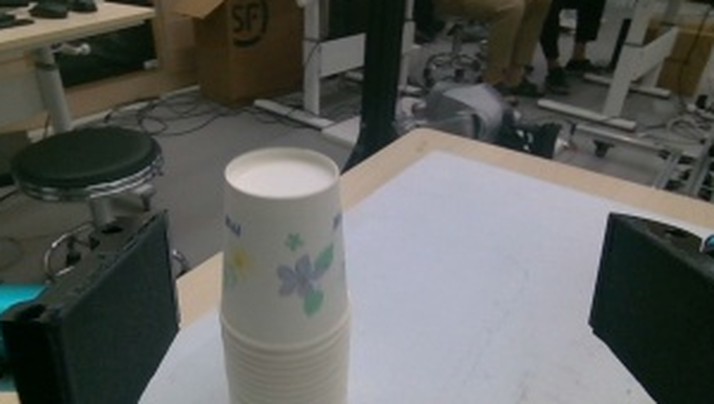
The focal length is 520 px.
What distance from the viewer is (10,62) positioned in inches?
61.24

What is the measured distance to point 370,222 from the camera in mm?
554

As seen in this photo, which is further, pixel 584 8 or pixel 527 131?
pixel 584 8

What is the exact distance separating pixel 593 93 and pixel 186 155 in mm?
2296

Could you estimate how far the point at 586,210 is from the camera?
0.607 m

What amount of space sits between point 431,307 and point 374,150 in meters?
1.162

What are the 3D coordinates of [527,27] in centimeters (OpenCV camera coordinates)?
(85.1, -87.4, 267.4)

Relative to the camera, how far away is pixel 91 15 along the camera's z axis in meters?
1.449

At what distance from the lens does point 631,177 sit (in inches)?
83.81

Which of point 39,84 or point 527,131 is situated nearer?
point 39,84

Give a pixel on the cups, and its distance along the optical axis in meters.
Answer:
(286, 329), 0.245 meters

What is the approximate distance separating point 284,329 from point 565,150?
7.542 feet

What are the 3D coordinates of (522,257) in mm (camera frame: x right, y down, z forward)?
(163, 56, 515)

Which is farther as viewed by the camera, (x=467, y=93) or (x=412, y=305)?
(x=467, y=93)

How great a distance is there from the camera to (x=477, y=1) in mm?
2563

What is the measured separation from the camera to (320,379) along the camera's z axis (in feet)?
0.882

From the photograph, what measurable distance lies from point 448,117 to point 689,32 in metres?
1.719

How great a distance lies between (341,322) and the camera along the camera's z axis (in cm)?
26.6
